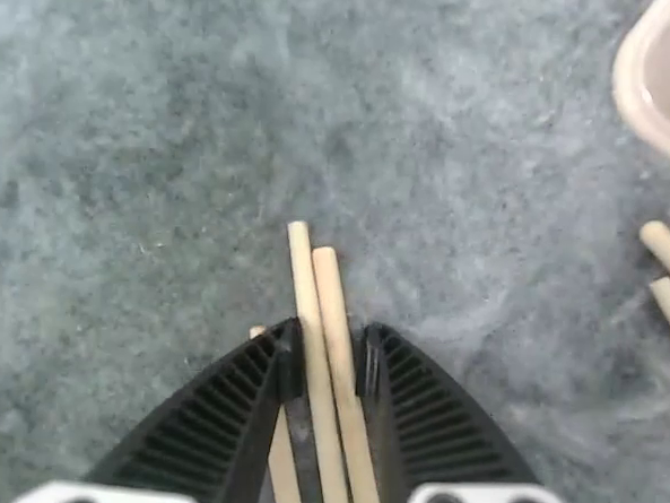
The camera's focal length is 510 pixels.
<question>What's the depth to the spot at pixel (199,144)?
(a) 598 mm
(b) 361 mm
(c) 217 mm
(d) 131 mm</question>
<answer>d</answer>
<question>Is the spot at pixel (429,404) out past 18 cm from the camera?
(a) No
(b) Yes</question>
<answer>a</answer>
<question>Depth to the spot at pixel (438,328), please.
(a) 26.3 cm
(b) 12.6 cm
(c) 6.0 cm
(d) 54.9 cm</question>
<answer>b</answer>
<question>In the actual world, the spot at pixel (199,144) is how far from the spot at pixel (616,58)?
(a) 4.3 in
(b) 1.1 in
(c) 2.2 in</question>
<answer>a</answer>
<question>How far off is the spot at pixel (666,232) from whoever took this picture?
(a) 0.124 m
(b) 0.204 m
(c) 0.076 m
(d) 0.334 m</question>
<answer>a</answer>
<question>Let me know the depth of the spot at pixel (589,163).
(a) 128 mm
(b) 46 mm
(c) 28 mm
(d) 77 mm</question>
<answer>a</answer>
